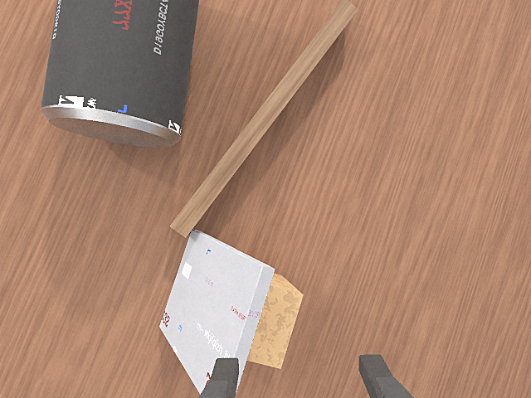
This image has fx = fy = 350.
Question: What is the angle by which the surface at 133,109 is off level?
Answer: Approximately 26 deg

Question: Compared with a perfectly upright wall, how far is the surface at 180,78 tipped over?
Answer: Approximately 21 deg

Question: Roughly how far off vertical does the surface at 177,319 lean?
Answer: Approximately 22 deg

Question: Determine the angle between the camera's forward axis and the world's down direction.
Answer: Approximately 10 deg

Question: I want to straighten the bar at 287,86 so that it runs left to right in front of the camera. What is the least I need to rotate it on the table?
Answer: Approximately 53 deg

